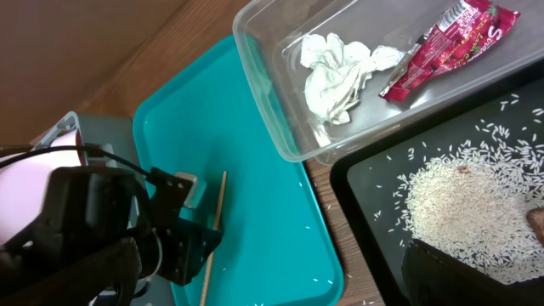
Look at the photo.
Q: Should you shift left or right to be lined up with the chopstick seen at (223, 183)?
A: Left
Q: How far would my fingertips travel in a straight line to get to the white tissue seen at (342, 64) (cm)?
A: Approx. 29.0 centimeters
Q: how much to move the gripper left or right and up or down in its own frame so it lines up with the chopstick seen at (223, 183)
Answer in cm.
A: 7.4 centimeters to the left / 15.5 centimeters down
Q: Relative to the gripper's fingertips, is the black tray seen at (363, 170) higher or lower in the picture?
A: Higher
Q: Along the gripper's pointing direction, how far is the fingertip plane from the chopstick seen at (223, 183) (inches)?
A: Approx. 12.0 inches
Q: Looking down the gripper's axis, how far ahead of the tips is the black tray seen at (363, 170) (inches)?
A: Approx. 8.8 inches
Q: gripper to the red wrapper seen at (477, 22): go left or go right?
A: Right
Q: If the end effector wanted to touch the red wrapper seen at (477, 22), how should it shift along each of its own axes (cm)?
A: 20.4 centimeters to the right / 7.5 centimeters up / 22.9 centimeters forward
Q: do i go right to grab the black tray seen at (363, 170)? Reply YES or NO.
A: YES
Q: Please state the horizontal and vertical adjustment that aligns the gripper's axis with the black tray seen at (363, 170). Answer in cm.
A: 11.2 centimeters to the right / 8.8 centimeters down
